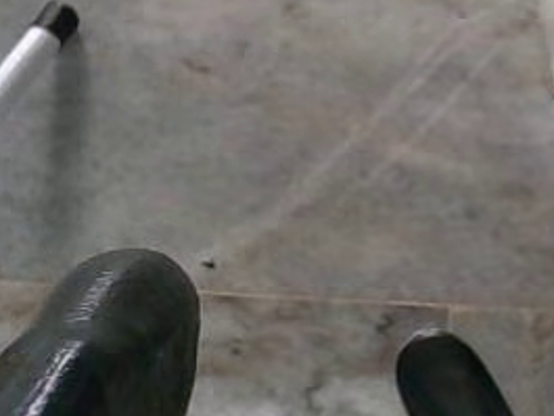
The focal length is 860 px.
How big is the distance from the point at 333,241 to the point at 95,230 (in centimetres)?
19.1

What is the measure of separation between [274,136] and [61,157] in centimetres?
17.3

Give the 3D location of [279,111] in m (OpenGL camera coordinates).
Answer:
(0.003, 0.076, -0.687)

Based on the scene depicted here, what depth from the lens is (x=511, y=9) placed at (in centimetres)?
65.9

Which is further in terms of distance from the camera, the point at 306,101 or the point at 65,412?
the point at 306,101

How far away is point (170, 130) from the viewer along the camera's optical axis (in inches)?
27.68

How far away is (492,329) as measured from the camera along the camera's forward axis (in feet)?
2.084

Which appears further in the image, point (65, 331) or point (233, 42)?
point (233, 42)

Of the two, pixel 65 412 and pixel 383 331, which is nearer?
pixel 65 412

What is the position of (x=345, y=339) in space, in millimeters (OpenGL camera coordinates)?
(54, -103, -657)

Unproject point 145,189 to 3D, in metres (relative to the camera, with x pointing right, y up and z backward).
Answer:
(-0.102, 0.014, -0.702)

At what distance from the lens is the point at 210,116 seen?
698mm

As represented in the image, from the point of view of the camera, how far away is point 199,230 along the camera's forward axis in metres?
0.690

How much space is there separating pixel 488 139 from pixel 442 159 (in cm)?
4.0

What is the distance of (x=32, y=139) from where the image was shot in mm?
725

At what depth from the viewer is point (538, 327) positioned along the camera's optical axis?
628mm

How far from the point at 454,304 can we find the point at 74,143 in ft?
1.086

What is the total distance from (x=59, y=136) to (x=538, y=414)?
44.0 centimetres

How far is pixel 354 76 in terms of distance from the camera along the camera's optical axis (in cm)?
67.9

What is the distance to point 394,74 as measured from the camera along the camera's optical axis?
0.673 meters

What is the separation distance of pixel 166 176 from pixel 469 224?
24.4 centimetres
